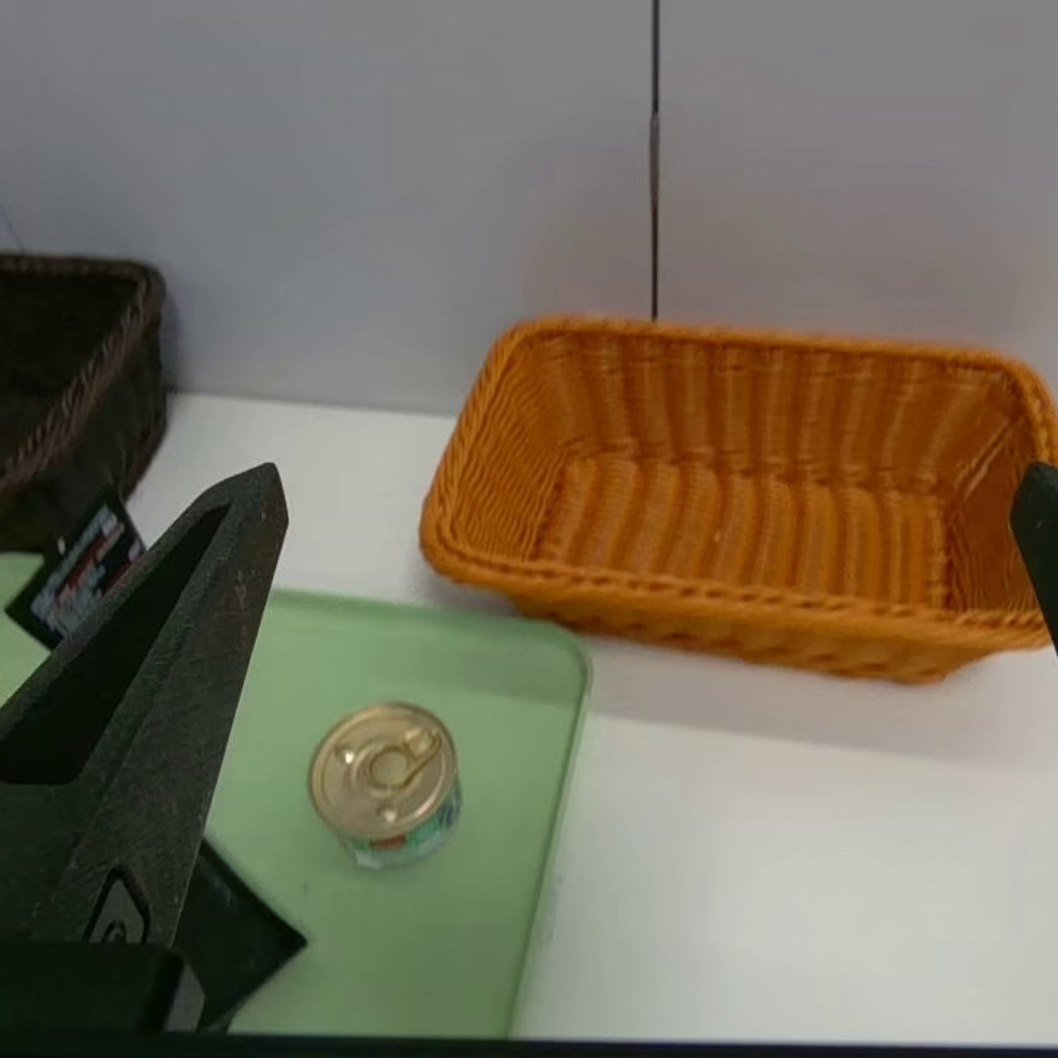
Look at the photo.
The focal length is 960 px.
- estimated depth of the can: 0.42 metres.
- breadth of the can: 0.06 metres.
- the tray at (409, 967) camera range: 0.40 metres.
